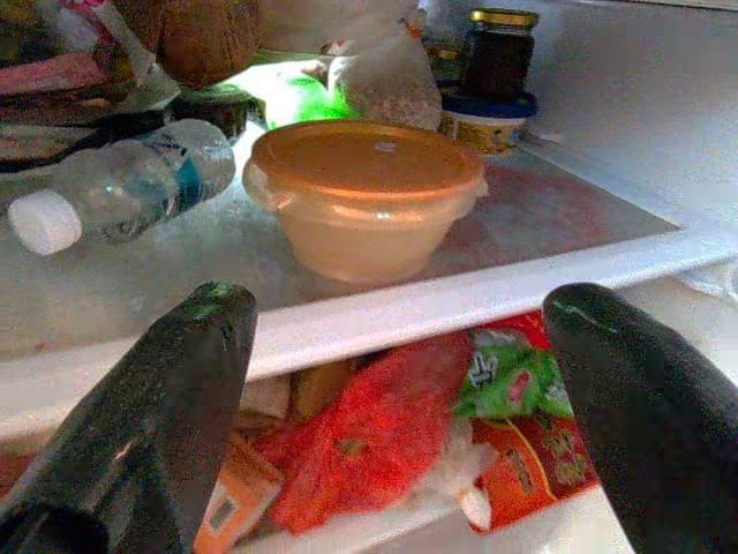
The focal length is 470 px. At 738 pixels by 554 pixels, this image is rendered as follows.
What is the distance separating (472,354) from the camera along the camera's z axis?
346mm

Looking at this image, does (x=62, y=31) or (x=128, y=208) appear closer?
(x=128, y=208)

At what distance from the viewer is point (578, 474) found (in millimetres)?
379

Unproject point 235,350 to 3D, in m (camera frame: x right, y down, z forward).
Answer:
(-0.026, 0.014, 0.088)

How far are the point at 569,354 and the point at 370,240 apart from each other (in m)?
0.150

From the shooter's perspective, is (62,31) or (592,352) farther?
(62,31)

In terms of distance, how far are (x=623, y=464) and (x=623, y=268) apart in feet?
0.867

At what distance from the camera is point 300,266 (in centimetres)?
26.9

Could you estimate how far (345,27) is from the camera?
1.356ft

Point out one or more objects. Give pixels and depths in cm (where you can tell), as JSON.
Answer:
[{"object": "water bottle", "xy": [120, 185]}, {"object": "orange-lidded tub", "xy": [366, 196], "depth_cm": 21.8}]

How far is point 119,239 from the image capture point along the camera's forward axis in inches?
10.52

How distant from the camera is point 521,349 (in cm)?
34.1

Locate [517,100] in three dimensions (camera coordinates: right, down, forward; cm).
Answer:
(14.0, -17.2, 46.0)

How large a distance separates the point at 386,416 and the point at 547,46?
37.4 cm

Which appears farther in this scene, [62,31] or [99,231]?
[62,31]

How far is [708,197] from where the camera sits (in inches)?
13.72

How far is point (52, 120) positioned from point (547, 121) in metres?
0.424

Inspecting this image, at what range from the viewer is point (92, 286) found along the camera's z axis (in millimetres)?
236
